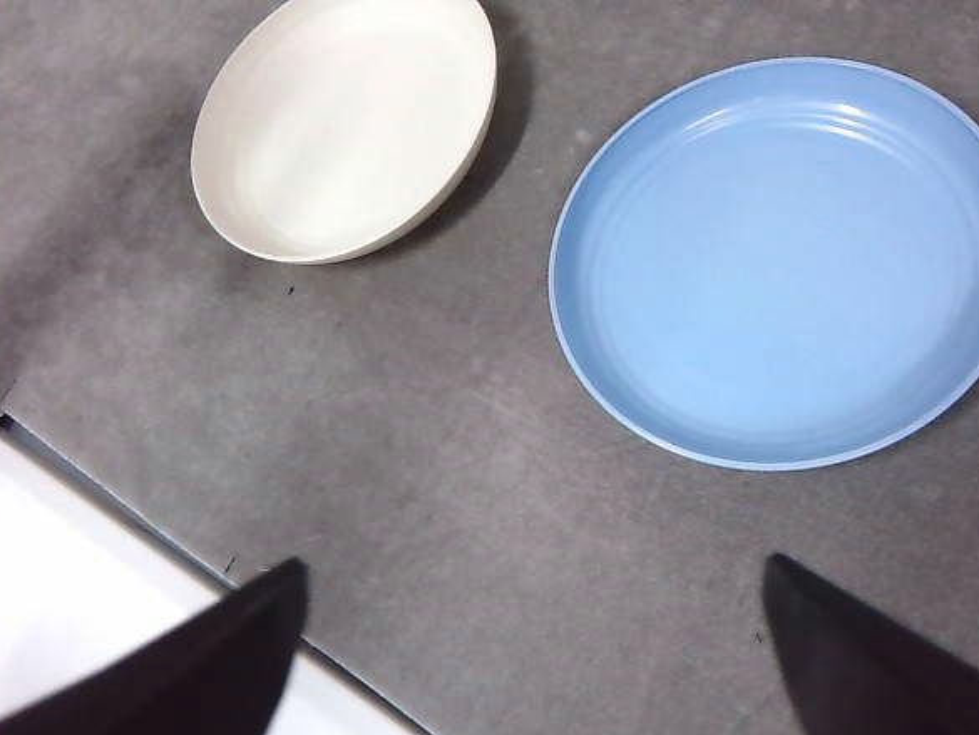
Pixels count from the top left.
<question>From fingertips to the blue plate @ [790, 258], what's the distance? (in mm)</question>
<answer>275</answer>
